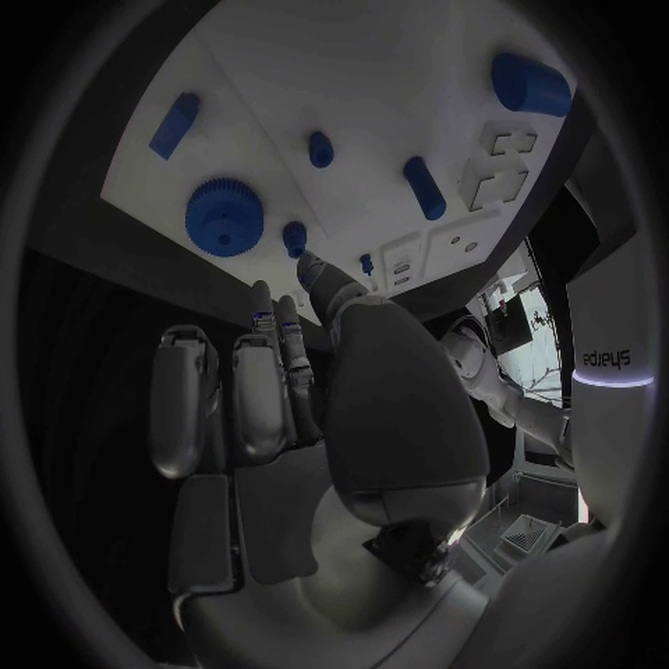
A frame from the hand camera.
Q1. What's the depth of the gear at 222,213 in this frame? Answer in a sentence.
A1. The camera is 0.108 m from the gear at 222,213.

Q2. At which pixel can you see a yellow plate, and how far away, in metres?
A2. I can't answer that: there isn't a yellow plate in the photo.

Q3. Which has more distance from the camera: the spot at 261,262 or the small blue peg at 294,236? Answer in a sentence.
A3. That's the spot at 261,262.

